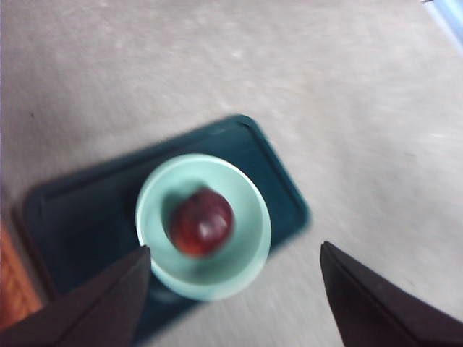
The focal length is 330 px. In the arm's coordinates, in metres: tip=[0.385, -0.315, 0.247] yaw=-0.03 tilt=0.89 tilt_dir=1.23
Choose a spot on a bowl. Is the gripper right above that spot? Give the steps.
Bowl: pixel (255, 210)
Where the gripper would land: (156, 307)
Gap right in the picture: about 0.081 m
Gap up in the picture: about 0.086 m
Picture right, in the arm's axes = (cos(yaw), sin(yaw)) = (cos(-0.03), sin(-0.03)) = (1.000, -0.030)
Picture up, in the arm's axes = (-sin(yaw), cos(yaw)) = (0.030, 1.000)
Move = gap right * picture right + gap up * picture up = 0.081 * (1.000, -0.030) + 0.086 * (0.030, 1.000) = (0.084, 0.084) m
Goal = tip + move = (0.385, -0.315) + (0.084, 0.084) = (0.469, -0.231) m
Distance to move = sqrt(0.084^2 + 0.084^2) = 0.119 m
Lined up (within 0.02 m)? 0.119 >= 0.02, so no
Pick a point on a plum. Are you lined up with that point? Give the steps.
Plum: pixel (202, 222)
Where the gripper would land: (156, 307)
Gap right in the picture: about 0.026 m
Gap up in the picture: about 0.066 m
Picture right, in the arm's axes = (cos(yaw), sin(yaw)) = (cos(-0.03), sin(-0.03)) = (1.000, -0.030)
Picture up, in the arm's axes = (-sin(yaw), cos(yaw)) = (0.030, 1.000)
Move = gap right * picture right + gap up * picture up = 0.026 * (1.000, -0.030) + 0.066 * (0.030, 1.000) = (0.028, 0.065) m
Goal = tip + move = (0.385, -0.315) + (0.028, 0.065) = (0.413, -0.250) m
Distance to move = sqrt(0.028^2 + 0.065^2) = 0.071 m
Lined up (within 0.02 m)? 0.071 >= 0.02, so no
